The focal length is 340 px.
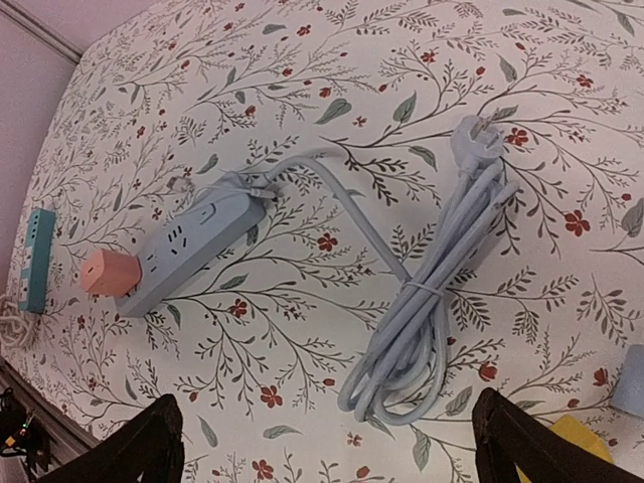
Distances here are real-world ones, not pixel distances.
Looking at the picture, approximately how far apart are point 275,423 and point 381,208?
0.177 m

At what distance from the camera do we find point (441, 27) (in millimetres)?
263

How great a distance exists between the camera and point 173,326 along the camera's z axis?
28.4 cm

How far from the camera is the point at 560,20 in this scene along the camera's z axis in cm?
22.1

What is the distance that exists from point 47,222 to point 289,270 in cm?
43.1

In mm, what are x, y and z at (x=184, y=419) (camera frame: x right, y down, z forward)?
(-122, 158, 257)

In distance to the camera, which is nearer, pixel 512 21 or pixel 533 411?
pixel 533 411

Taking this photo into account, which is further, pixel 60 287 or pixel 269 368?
pixel 60 287

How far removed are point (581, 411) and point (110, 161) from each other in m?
0.553

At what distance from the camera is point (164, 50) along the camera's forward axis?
0.420 metres

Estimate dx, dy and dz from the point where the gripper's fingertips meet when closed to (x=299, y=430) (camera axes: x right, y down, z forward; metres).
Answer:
(-0.018, 0.085, 0.129)

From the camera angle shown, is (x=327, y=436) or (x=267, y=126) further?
(x=267, y=126)

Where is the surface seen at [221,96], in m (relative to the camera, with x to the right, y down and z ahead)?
(-0.109, -0.154, 0.336)

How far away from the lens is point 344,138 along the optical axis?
267 mm

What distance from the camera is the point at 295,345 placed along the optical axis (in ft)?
0.786

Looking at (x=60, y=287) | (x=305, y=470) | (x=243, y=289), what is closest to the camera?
(x=305, y=470)

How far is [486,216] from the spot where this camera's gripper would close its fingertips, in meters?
0.138

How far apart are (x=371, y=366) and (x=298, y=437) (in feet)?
0.318

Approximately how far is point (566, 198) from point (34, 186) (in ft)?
2.609

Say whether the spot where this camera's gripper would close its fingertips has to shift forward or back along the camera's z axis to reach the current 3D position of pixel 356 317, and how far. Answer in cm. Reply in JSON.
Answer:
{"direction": "forward", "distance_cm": 13.6}

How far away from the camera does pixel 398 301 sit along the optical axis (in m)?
0.184

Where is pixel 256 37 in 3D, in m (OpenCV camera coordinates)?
(-0.077, -0.233, 0.345)

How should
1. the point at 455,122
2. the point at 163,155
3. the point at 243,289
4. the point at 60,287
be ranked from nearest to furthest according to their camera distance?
the point at 455,122
the point at 243,289
the point at 163,155
the point at 60,287

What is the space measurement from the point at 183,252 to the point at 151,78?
30.7 cm

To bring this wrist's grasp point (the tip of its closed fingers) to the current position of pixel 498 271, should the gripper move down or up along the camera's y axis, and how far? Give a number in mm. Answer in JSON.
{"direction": "up", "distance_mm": 32}

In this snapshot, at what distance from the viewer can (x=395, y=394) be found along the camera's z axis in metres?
0.206

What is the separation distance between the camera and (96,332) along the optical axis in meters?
0.325
